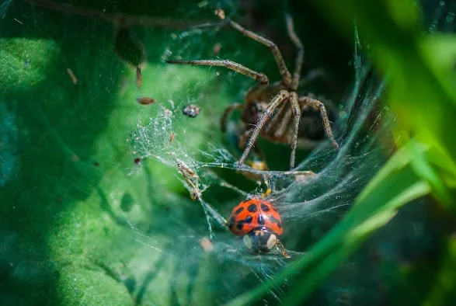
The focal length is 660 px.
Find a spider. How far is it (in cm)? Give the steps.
Position in the image: (269, 97)
Opposite edges: (219, 8), (294, 167)
Apparent span = √((294 - 219)² + (167 - 8)²) = 176 px
Real span ≈ 2.1 cm
Distance = focal length × real span / apparent span = 660 × 2.1 / 176 = 7.9 cm
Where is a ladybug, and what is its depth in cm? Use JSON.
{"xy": [257, 225], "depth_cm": 6.8}
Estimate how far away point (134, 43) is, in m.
0.076
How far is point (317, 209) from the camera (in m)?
0.071
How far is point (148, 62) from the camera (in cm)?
7.6
